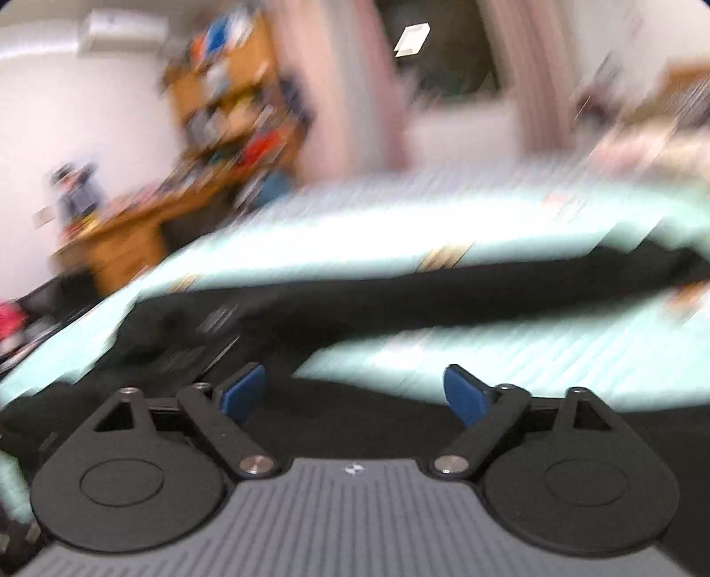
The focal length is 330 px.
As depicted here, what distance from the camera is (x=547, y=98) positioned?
168.9cm

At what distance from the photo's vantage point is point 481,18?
6.278 ft

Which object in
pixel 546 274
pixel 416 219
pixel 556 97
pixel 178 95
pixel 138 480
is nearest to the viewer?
pixel 138 480

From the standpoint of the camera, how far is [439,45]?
214.4 centimetres

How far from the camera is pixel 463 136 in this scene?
209.5 centimetres

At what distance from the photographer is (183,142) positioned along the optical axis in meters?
2.25

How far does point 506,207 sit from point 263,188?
1970 millimetres

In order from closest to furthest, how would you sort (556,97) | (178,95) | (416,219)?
(416,219) → (556,97) → (178,95)

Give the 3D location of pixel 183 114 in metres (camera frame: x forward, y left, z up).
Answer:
(2.152, 1.378, 1.397)

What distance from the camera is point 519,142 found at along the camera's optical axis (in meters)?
1.98

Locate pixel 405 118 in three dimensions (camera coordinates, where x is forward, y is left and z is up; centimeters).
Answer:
(211.2, -36.2, 119.5)

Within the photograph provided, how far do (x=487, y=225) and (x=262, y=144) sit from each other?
6.611 ft

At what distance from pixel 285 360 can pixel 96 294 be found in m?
1.39

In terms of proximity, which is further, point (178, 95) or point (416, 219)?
point (178, 95)

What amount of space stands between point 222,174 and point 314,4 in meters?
1.52

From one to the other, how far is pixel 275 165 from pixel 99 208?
126.5cm

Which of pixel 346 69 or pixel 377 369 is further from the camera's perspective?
pixel 346 69

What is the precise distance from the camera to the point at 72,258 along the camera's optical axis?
4.094ft

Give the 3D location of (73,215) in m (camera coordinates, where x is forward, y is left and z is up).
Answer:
(1.378, 1.641, 0.423)

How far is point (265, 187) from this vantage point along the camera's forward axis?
2.27m

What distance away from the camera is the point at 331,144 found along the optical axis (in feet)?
7.42

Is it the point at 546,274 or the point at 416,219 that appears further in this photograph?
the point at 416,219

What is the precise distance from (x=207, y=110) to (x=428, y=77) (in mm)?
1811
